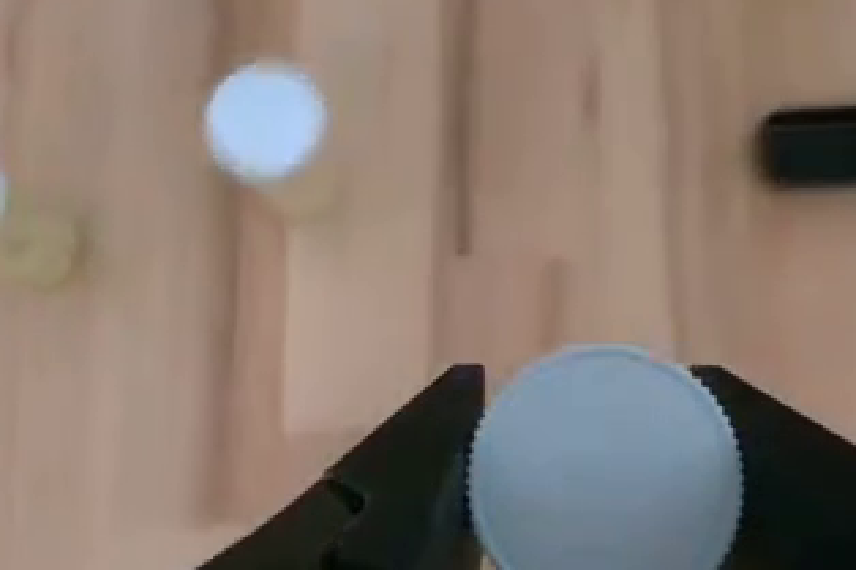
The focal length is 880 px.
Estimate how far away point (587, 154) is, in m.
0.271
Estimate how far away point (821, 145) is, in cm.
26.8
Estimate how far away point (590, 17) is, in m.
0.280
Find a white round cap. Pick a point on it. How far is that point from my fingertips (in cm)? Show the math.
Where the fingertips would meet: pixel (602, 399), depth ≈ 10.9 cm
White round cap: pixel (265, 115), depth ≈ 20.1 cm
Forward = object depth − fingertip depth = 20.1 − 10.9 = 9.2 cm
Right of the fingertips ≈ -6.8 cm
Down from the fingertips ≈ -4.9 cm
Distance = √(forward² + right² + down²) = √(9.2² + (-6.8)² + (-4.9)²) = 12.4 cm
